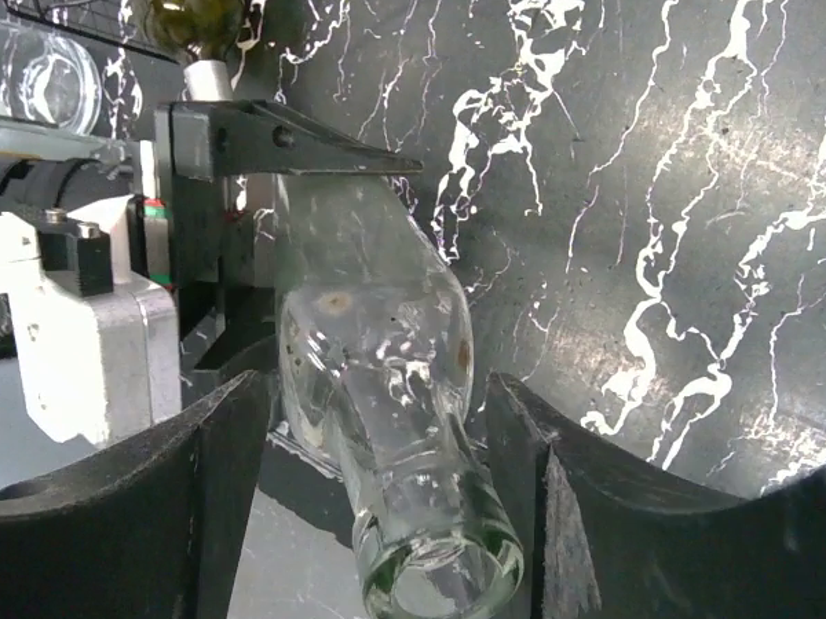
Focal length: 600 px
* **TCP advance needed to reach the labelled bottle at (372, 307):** 3.4 cm
